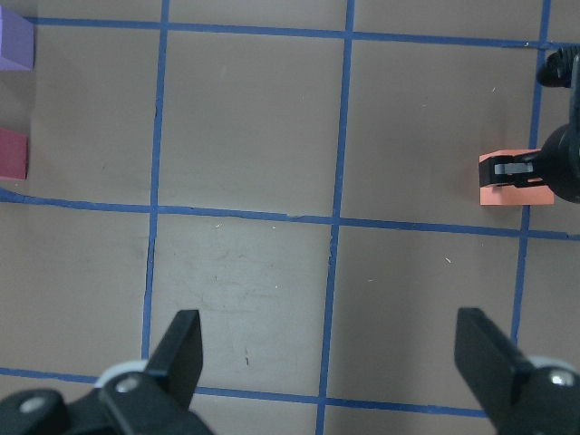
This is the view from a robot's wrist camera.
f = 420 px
**Question:** Along the approach direction, how far must the gripper still advance to reach the orange block @ (x=506, y=195)? Round it.
**Answer:** Around 34 cm to go.

**Question:** Give me the side offset to the orange block @ (x=506, y=195), measured from the fingertips. Round it.
**Answer:** Should be 22 cm right.

